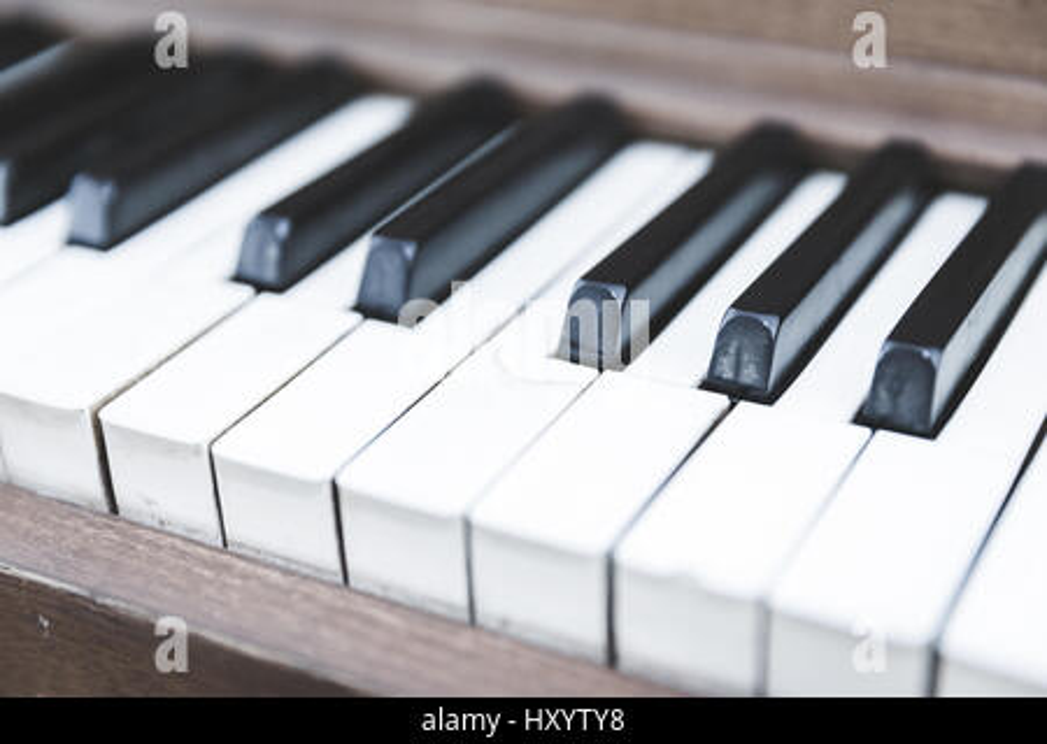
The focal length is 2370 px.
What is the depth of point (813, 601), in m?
0.38
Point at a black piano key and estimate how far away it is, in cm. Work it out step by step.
Pixel: (198, 152)
Endpoints: (70, 224), (345, 70)
Span in pixels = sqrt((345 - 70)^2 + (224 - 70)^2) = 315 px
Real span: about 7.0 cm
Depth = focal length * real span / span in pixels = 2370 * 7.0 / 315 = 52.7 cm
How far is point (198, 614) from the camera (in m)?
0.43
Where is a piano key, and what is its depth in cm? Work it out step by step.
Pixel: (759, 505)
Endpoints: (638, 673), (955, 194)
Span in pixels = sqrt((955 - 638)^2 + (673 - 194)^2) = 574 px
Real span: about 9.7 cm
Depth = focal length * real span / span in pixels = 2370 * 9.7 / 574 = 40.1 cm
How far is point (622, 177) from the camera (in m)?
0.53
